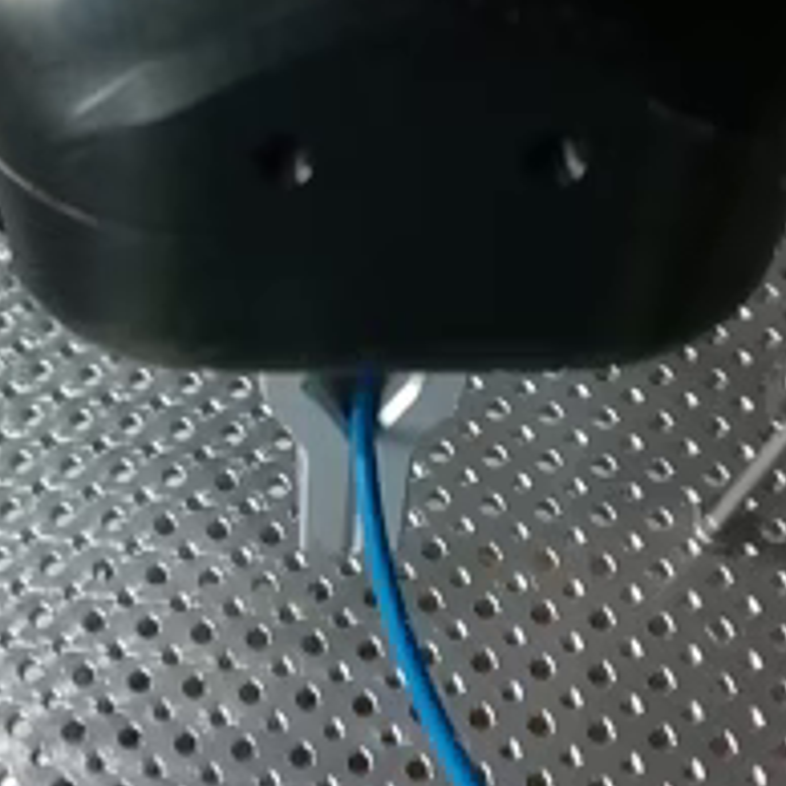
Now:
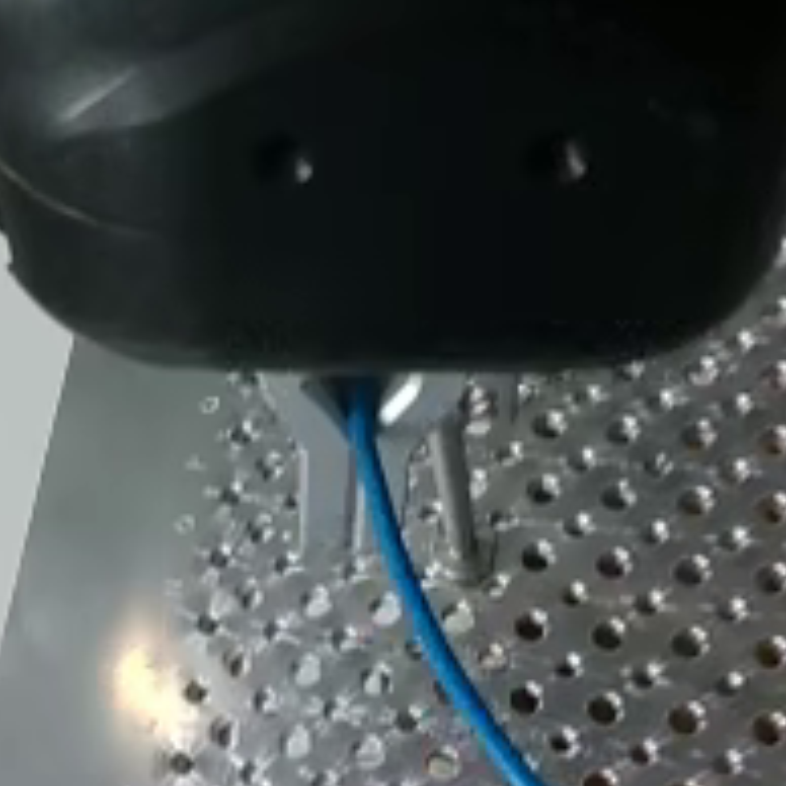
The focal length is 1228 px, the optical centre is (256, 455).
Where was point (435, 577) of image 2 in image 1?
out of view
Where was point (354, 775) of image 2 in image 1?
out of view
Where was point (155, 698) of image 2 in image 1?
out of view
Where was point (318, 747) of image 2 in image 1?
out of view
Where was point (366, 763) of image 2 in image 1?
out of view
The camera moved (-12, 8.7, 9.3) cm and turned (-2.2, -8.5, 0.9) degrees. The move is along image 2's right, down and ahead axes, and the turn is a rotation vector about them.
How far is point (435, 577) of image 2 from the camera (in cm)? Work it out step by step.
Same point in image 1: out of view, so can't triangulate
Estimated depth ≈ 34.7 cm
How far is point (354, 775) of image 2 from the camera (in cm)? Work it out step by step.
Same point in image 1: out of view, so can't triangulate
Estimated depth ≈ 33.2 cm
